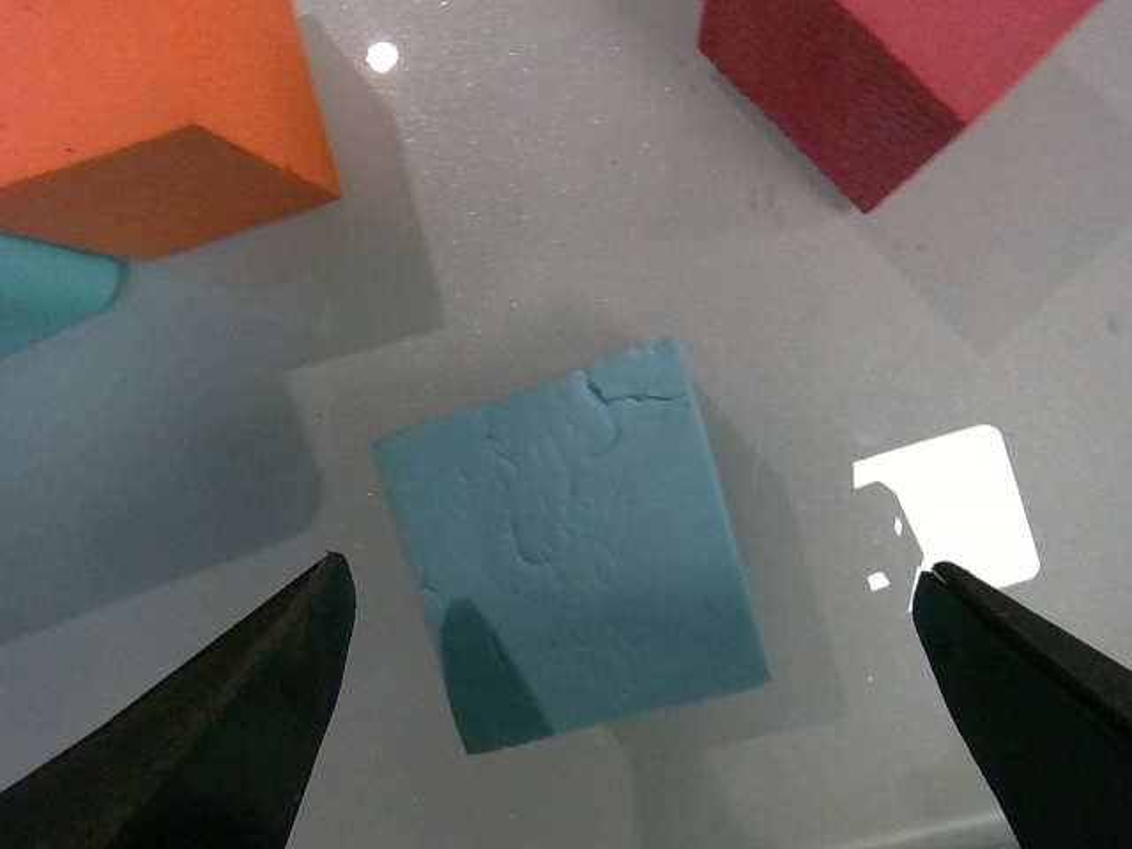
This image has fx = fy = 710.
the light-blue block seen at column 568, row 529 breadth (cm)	5.6
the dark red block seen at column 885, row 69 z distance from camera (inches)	4.7
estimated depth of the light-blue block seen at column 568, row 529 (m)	0.123
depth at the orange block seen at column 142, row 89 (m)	0.131
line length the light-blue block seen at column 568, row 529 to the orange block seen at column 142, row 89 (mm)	114
